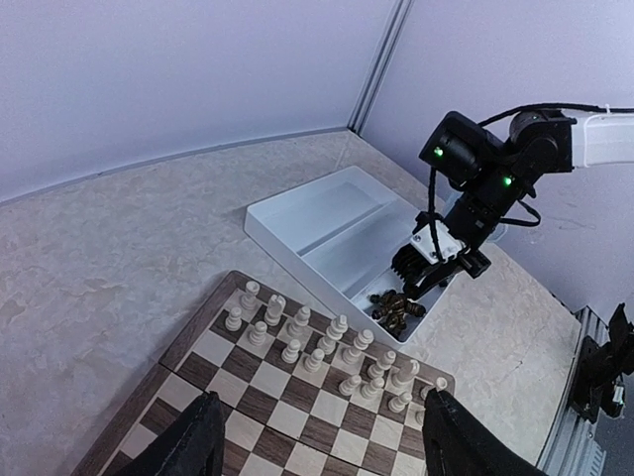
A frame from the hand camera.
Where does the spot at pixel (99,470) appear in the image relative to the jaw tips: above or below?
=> The spot at pixel (99,470) appears below the jaw tips in the image.
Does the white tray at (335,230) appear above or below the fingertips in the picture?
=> In the picture, the white tray at (335,230) is above the fingertips.
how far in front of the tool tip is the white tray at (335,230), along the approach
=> 16.7 inches or so.
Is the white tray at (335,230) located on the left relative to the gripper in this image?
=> nope
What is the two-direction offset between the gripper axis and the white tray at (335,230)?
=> Shift 1.1 inches to the right and 5.4 inches down.
